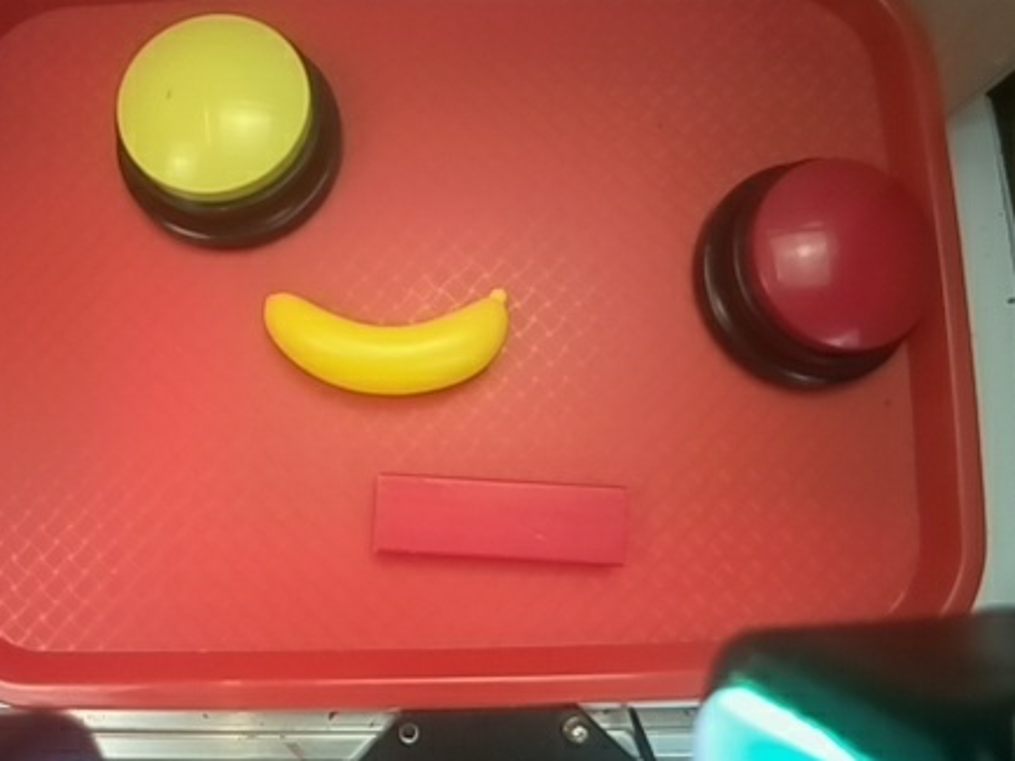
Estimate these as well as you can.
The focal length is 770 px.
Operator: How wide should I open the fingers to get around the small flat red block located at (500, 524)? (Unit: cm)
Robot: roughly 2.8 centimeters
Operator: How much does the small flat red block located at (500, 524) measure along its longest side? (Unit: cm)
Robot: 9.4 centimeters.
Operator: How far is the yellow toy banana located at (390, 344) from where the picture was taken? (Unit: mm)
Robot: About 281 millimeters.
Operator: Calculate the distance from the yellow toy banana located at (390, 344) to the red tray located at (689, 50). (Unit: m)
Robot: About 0.184 meters apart.
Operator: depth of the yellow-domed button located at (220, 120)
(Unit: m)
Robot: Depth: 0.274 meters.
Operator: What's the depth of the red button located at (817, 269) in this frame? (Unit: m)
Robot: Its depth is about 0.273 meters.
